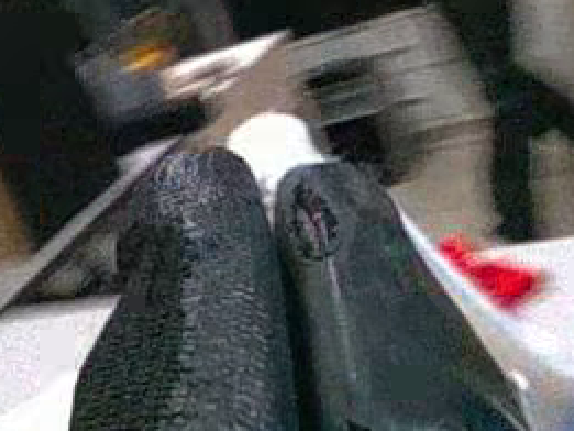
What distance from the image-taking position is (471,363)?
0.067 m

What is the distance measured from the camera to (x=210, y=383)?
6.1cm

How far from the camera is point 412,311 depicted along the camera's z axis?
0.069 m

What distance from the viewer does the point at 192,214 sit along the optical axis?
0.074 m

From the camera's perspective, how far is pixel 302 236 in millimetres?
78

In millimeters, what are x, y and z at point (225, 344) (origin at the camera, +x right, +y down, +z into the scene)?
(-4, 9, 64)

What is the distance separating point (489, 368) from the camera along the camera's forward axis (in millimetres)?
68

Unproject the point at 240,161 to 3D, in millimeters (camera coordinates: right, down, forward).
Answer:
(-5, -5, 87)

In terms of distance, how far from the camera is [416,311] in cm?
6.9

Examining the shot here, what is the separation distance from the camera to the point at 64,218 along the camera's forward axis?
106.4 cm

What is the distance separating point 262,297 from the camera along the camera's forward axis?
6.9cm

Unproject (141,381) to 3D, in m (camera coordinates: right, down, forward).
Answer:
(-0.010, 0.011, 0.062)
